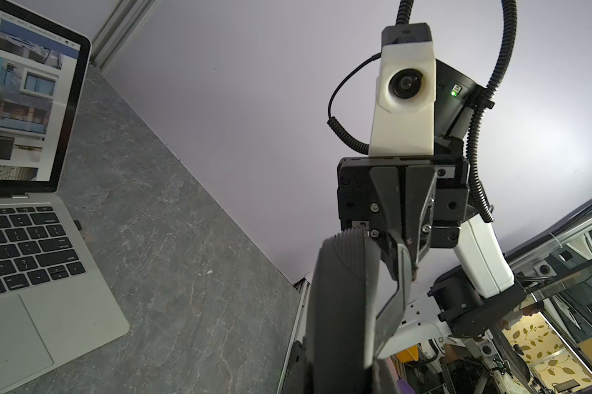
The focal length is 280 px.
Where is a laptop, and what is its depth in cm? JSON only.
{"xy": [25, 308], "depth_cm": 30.9}
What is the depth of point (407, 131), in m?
0.184
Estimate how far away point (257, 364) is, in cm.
54.0
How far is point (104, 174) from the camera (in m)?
0.490
